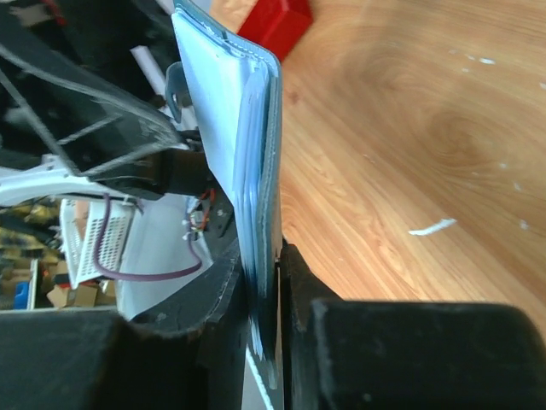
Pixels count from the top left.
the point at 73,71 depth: 19.0 cm
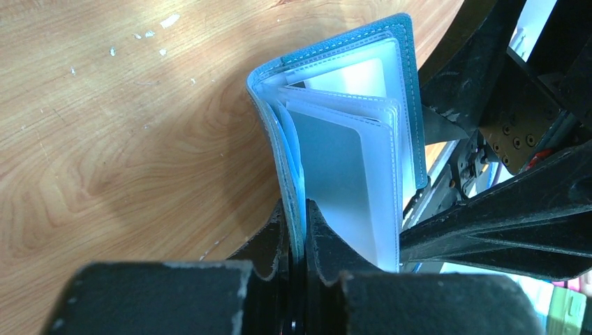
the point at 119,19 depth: 10.9 cm
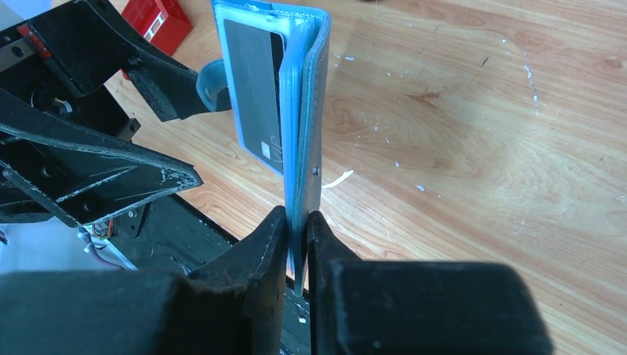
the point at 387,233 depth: 26.7 cm
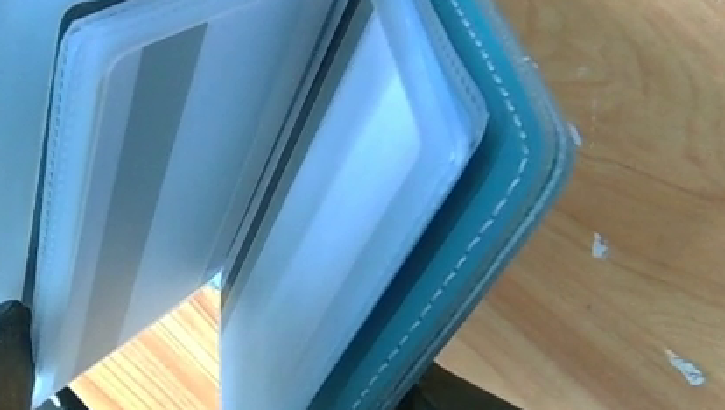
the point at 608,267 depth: 14.8 cm
